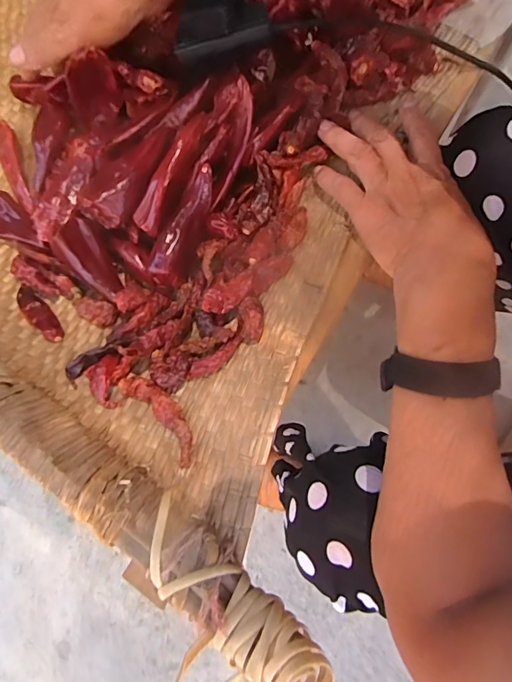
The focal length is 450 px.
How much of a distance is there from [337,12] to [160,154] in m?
0.182

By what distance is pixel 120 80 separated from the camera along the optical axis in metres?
0.364

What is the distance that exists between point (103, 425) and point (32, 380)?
55 mm

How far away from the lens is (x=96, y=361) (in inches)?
12.13

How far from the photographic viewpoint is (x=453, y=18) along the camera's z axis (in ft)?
1.280

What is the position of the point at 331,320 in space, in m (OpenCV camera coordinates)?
(0.051, -0.014, 0.305)

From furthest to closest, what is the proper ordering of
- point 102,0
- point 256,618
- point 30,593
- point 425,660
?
point 30,593 > point 102,0 > point 425,660 > point 256,618

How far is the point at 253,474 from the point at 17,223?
27.8 cm

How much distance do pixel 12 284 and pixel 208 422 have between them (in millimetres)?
197

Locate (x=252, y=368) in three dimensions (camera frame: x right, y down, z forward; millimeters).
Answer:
(-2, 18, 291)

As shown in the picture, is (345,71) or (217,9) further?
(345,71)

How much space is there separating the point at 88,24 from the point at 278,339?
248 millimetres

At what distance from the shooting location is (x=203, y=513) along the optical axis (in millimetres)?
248

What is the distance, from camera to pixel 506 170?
1.251ft

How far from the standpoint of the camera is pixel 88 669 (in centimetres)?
67.6

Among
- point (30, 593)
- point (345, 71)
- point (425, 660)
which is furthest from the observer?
point (30, 593)

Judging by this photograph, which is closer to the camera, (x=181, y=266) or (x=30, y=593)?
(x=181, y=266)

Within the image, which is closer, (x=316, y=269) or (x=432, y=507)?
(x=432, y=507)

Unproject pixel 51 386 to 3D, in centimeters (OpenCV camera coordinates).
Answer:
(-13.3, 3.0, 29.3)

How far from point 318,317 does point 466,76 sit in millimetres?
254

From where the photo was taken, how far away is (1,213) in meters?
0.372

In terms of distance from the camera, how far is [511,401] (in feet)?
2.509

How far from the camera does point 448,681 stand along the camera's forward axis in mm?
221
